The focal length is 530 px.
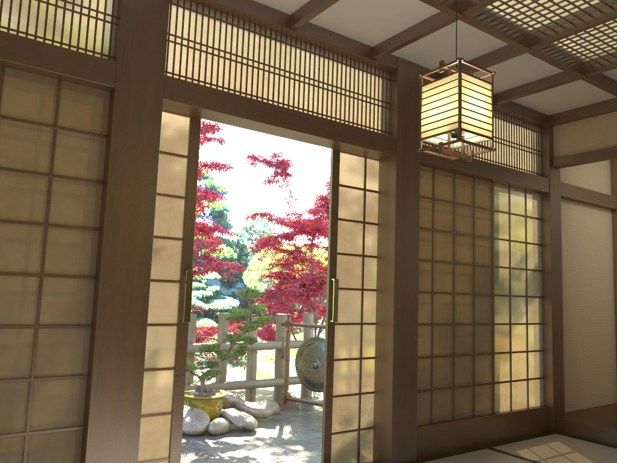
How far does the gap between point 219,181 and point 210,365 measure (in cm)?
518

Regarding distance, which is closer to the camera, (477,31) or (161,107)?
(161,107)

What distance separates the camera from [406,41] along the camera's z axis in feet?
11.9

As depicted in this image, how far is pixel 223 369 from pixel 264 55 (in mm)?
3786

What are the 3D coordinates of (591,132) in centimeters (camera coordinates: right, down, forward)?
(262, -91, 494)

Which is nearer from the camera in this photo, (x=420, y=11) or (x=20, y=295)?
(x=20, y=295)

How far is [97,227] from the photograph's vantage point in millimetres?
2796

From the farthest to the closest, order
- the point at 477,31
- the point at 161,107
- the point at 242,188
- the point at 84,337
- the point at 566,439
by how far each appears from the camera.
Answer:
the point at 242,188
the point at 566,439
the point at 477,31
the point at 161,107
the point at 84,337

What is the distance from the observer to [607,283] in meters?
5.79

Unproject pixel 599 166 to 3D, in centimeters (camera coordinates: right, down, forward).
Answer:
(320, -72, 588)

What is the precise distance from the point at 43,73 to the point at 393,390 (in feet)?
9.63

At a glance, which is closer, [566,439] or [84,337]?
[84,337]

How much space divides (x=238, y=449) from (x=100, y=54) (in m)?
3.17

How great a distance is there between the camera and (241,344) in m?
5.51

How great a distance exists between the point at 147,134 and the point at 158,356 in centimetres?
124

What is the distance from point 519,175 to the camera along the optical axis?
16.0 feet

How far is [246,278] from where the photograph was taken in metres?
10.1

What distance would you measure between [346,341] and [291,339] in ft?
21.7

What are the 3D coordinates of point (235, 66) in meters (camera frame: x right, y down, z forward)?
(-0.46, -1.03, 3.34)

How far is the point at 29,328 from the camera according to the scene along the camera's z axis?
2574 millimetres

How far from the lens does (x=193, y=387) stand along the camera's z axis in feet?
18.8

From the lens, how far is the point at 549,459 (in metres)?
4.04

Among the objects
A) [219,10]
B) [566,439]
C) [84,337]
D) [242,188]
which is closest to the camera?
[84,337]
